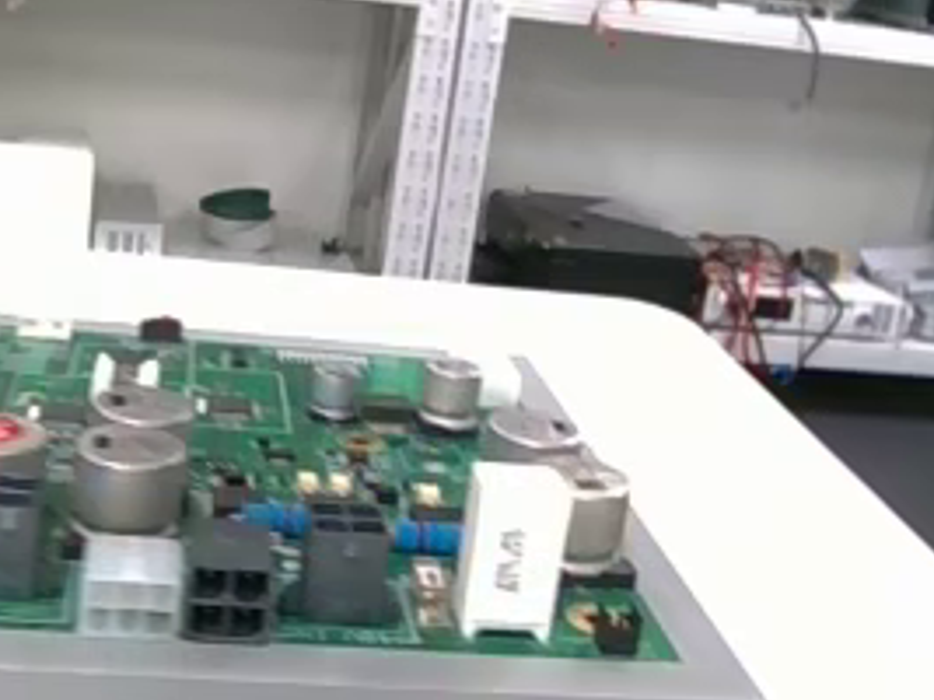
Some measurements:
Operator: How wide does the white block located at <512, 526> measure (cm)? Reply in plain English.
Robot: About 1.7 cm, judging by the image.
Operator: What's your best estimate of how long the white block located at <512, 526> is (cm)? Reply in plain English.
Robot: About 2.7 cm.
